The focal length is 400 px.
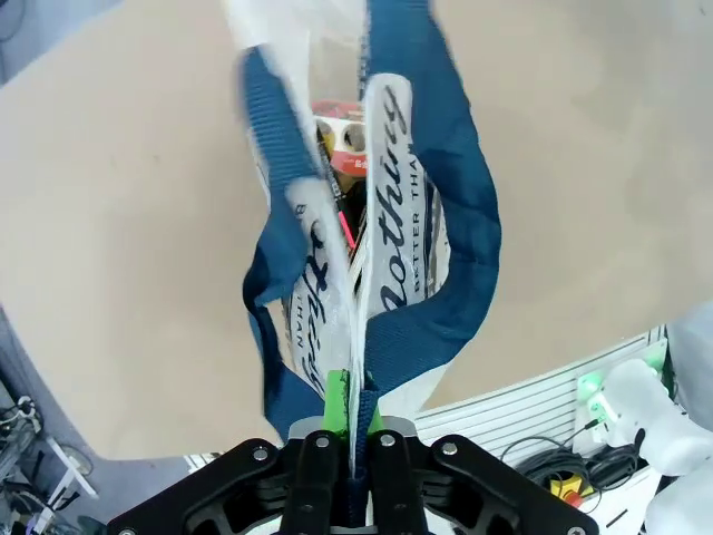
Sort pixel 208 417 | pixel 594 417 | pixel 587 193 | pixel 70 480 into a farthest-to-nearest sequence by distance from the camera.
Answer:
pixel 70 480 → pixel 594 417 → pixel 208 417 → pixel 587 193

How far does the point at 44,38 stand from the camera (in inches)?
35.57

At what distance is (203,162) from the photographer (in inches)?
15.46

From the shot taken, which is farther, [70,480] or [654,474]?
[70,480]

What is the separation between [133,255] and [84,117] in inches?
6.93

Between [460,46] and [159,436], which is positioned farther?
[159,436]

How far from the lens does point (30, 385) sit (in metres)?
1.534

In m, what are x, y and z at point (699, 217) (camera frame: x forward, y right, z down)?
(0.431, 0.500, -0.080)

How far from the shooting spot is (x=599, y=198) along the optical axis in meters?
0.419

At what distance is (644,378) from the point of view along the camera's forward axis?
2.080 ft

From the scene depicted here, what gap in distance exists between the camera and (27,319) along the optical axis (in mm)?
455

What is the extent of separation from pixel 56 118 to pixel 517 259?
57.4 cm

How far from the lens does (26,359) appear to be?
1478 millimetres

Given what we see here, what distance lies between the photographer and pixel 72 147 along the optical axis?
375mm

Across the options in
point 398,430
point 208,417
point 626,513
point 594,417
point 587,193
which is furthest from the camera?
point 626,513

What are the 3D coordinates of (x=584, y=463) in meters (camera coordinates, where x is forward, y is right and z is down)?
(0.757, 0.528, 0.439)

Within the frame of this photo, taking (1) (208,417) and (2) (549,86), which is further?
(1) (208,417)

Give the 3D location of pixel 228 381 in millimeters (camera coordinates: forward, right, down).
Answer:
(495, -165, 141)

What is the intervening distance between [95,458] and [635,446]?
7.695 ft

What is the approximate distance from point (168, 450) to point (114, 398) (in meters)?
0.121

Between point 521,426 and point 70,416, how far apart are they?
0.836 m

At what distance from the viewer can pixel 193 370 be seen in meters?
0.489

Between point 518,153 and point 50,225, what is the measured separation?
0.567 metres
